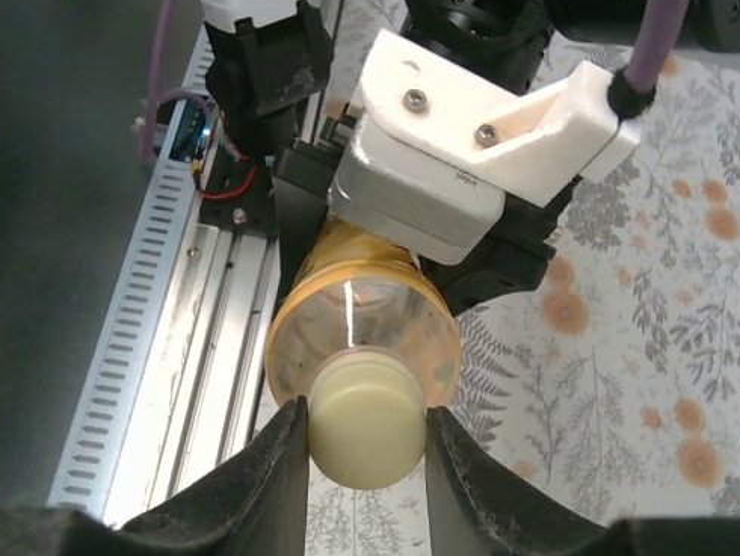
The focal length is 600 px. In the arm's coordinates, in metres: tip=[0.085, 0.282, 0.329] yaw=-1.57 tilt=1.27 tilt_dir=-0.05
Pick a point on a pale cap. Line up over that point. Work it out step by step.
Pale cap: at (364, 419)
Spot straight below the gripper: (370, 417)
Gap right in the image ~ -0.002 m
Gap up in the image ~ -0.002 m
Image right, in the arm's axes = (cos(yaw), sin(yaw)) = (cos(-1.57), sin(-1.57)) = (0.001, -1.000)
Image up, in the arm's axes = (-sin(yaw), cos(yaw)) = (1.000, 0.001)
Move = gap right * image right + gap up * image up = -0.002 * (0.001, -1.000) + (-0.002) * (1.000, 0.001) = (-0.002, 0.002) m
Target = tip + move = (0.085, 0.282) + (-0.002, 0.002) = (0.083, 0.284) m
Distance to move = sqrt((-0.002)**2 + 0.002**2) = 0.003 m
Lined up before the move (within 0.02 m)? 0.003 < 0.02, so yes
